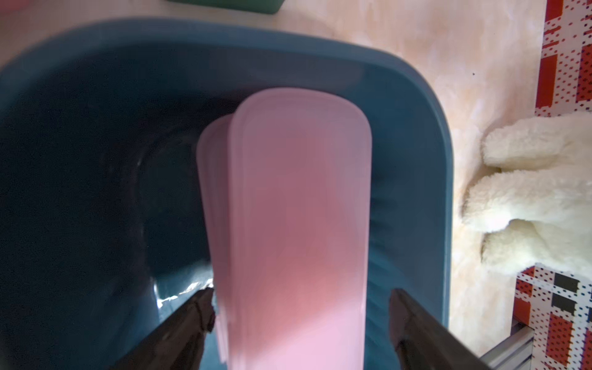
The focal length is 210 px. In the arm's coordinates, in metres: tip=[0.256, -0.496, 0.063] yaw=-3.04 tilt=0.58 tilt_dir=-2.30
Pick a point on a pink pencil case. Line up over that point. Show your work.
Pink pencil case: pixel (297, 208)
Where the gripper would land: (291, 290)
Error right in the picture: about 0.003 m
Error up in the picture: about 0.038 m
Picture right, in the arm's axes = (cos(yaw), sin(yaw)) = (cos(-3.04), sin(-3.04)) = (-0.995, -0.101)
Picture up, in the arm's axes = (-sin(yaw), cos(yaw)) = (0.101, -0.995)
Move = error right * picture right + error up * picture up = 0.003 * (-0.995, -0.101) + 0.038 * (0.101, -0.995) = (0.001, -0.038) m
New position = tip + move = (0.256, -0.496) + (0.001, -0.038) = (0.257, -0.534) m
Distance to move = sqrt(0.001^2 + (-0.038)^2) = 0.038 m
Already lined up (within 0.02 m)? 0.038 >= 0.02, so no
